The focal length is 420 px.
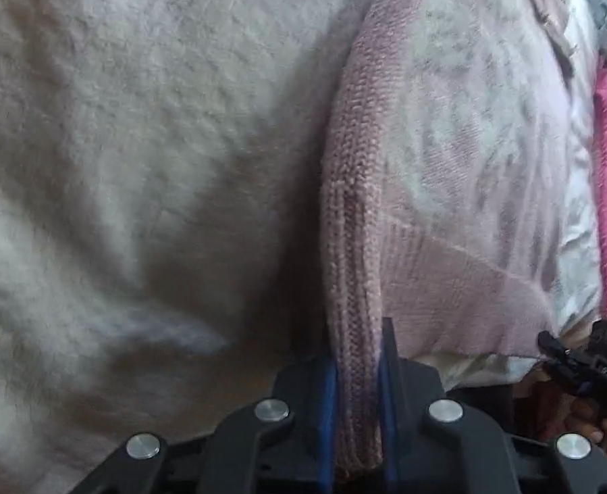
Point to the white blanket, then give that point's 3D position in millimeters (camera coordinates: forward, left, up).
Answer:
(71, 92), at (66, 45, 28)

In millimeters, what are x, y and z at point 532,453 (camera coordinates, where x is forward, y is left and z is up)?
(65, -43, -41)

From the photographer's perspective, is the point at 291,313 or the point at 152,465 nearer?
the point at 152,465

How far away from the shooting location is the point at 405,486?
0.061 metres

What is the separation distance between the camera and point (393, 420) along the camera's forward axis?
0.250 ft

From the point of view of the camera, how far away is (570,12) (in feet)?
1.628

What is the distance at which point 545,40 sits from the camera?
13.10 inches

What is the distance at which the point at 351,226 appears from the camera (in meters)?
0.099

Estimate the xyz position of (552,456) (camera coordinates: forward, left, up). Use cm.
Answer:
(5.8, -4.3, -3.9)

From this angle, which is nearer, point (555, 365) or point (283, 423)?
point (283, 423)

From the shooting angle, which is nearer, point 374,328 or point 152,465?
point 152,465

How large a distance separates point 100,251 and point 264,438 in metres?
0.051

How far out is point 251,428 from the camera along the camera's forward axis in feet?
0.235

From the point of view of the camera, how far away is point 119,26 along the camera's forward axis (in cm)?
6.8

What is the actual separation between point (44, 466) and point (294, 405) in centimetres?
6.3

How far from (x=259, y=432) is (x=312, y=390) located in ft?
0.065

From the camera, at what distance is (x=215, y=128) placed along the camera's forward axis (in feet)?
0.312

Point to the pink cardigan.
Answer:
[443, 140]
